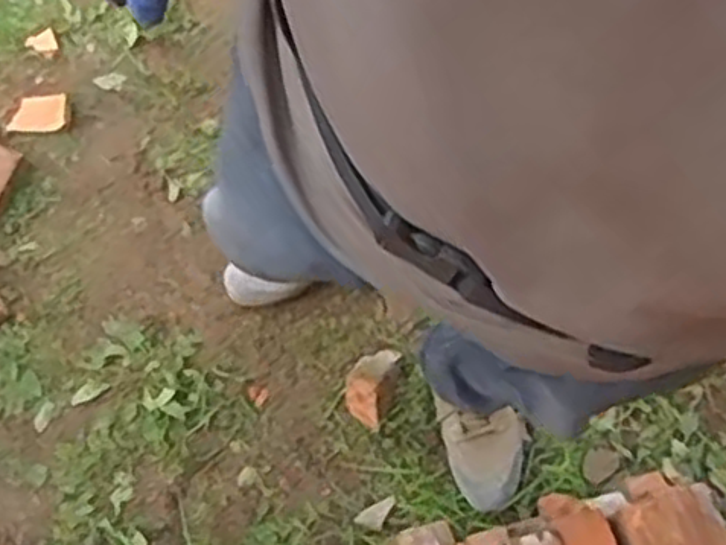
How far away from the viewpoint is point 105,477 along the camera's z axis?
1467mm

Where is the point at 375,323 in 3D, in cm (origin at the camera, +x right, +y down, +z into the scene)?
(1.9, 8.0, 151.1)

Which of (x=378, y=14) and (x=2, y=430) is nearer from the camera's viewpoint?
(x=378, y=14)

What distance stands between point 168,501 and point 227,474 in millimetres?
97

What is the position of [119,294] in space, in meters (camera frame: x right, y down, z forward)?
(-0.393, 0.036, 1.558)

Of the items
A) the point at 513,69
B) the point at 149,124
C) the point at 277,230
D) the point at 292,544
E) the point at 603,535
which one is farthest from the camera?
the point at 149,124

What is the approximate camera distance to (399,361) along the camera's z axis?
58.55 inches

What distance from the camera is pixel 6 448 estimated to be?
59.15 inches

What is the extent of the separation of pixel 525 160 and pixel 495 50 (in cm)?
5.1

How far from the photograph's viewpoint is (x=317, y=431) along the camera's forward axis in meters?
1.473

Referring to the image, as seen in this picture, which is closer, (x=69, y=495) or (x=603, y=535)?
(x=603, y=535)

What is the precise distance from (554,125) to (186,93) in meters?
1.367

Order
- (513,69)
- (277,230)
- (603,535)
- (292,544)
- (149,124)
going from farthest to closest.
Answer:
(149,124)
(292,544)
(603,535)
(277,230)
(513,69)

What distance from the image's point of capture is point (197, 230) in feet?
5.227

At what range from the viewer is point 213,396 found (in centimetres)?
149.3

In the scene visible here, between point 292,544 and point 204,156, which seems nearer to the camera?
point 292,544

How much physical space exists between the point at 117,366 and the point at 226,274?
0.723 feet

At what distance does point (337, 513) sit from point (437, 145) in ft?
3.735

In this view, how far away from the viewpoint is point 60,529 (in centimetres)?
144.8

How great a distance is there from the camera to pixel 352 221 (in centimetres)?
51.8

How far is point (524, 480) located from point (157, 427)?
22.06 inches

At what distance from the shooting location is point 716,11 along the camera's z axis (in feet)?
0.830

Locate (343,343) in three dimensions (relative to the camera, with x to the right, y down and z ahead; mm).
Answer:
(-31, 110, 1508)
